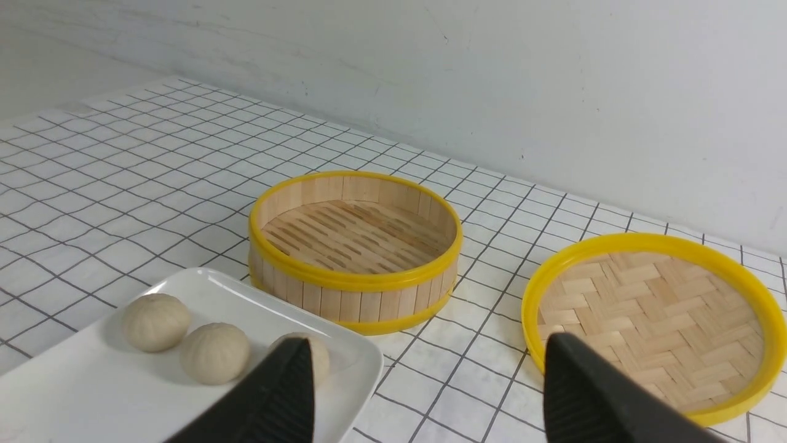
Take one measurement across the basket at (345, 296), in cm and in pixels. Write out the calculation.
Physical size ≈ 20.3 cm
Edges: (250, 236), (456, 267)
Apparent size = √((456 - 250)² + (267 - 236)²) = 208 px
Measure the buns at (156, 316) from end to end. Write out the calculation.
Physical size ≈ 4.9 cm
Edges: (156, 293), (156, 352)
Apparent size = 352 - 293 = 59 px
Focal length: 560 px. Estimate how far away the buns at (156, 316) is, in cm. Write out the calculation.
Distance from the camera = focal length · physical size / apparent size = 560 · 4.9 / 59 = 46.5 cm
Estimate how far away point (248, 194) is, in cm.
72.6
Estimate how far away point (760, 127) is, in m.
0.670
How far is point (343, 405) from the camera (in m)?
0.439
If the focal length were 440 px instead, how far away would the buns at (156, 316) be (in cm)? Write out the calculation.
Distance from the camera = focal length · physical size / apparent size = 440 · 4.9 / 59 = 36.5 cm
